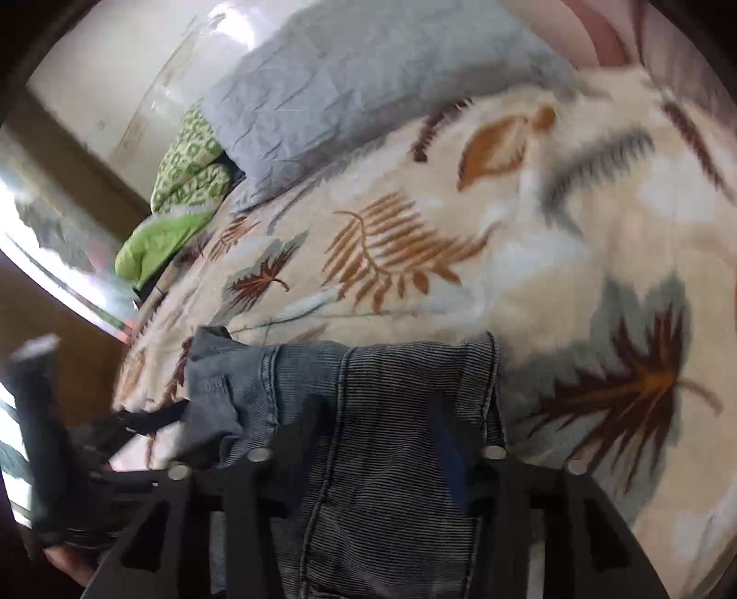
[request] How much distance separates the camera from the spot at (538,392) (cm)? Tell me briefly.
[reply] Seen from the camera, the spot at (538,392) lies at a depth of 11.2 centimetres.
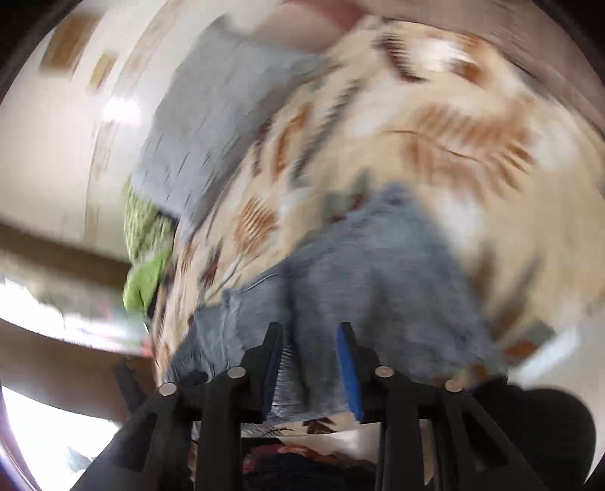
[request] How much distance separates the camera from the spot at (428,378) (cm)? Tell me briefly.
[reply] Seen from the camera, the spot at (428,378) lies at a depth of 14.6 centimetres.
